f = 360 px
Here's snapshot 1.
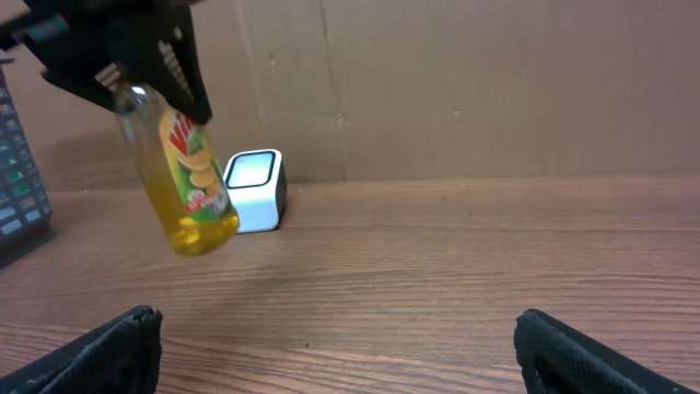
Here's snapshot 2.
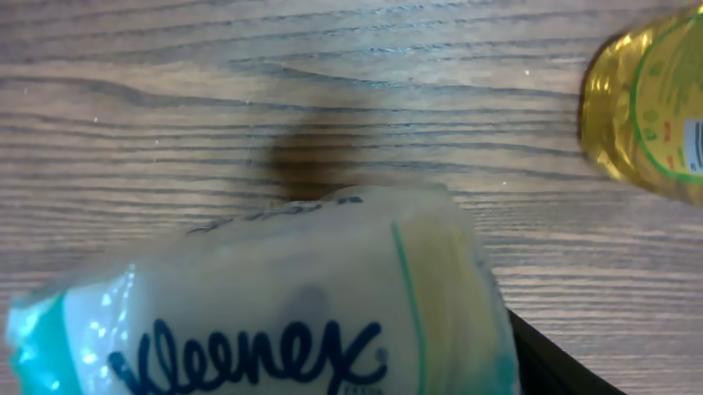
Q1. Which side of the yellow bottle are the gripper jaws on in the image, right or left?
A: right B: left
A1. B

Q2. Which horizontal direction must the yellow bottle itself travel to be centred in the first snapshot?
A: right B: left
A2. A

